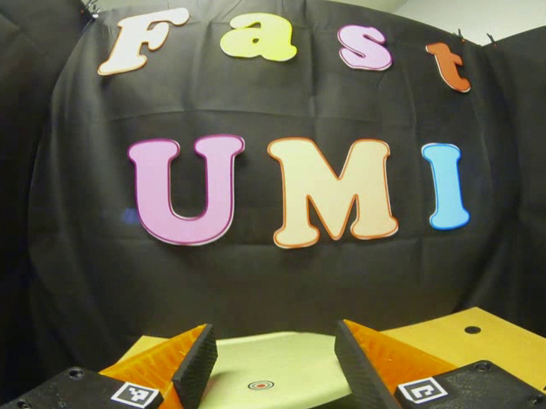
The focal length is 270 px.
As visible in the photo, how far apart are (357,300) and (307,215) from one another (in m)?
0.310

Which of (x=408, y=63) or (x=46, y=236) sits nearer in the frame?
(x=46, y=236)

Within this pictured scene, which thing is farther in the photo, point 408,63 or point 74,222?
point 408,63

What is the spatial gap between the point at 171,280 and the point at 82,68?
0.803 m

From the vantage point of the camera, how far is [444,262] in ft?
2.312

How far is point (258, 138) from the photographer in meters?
0.649

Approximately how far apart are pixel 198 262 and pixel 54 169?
53.5 cm

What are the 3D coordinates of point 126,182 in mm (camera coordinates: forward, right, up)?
(621, -376, 66)

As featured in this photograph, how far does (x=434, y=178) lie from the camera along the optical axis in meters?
0.701

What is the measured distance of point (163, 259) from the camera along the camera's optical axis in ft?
2.066

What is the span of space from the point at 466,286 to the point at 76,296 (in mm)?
1269

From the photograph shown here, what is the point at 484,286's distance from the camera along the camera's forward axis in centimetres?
73.8

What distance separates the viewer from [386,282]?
686mm

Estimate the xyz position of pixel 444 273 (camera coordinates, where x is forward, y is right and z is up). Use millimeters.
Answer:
(707, 544, -246)

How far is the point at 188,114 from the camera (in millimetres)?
630

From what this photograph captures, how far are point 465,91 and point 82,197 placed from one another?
1327 mm

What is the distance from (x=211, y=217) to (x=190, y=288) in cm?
21.8

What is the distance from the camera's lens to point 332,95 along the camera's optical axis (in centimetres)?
67.6

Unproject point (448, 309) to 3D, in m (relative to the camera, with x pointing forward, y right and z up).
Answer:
(0.722, 0.608, -0.409)

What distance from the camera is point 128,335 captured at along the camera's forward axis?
629 mm
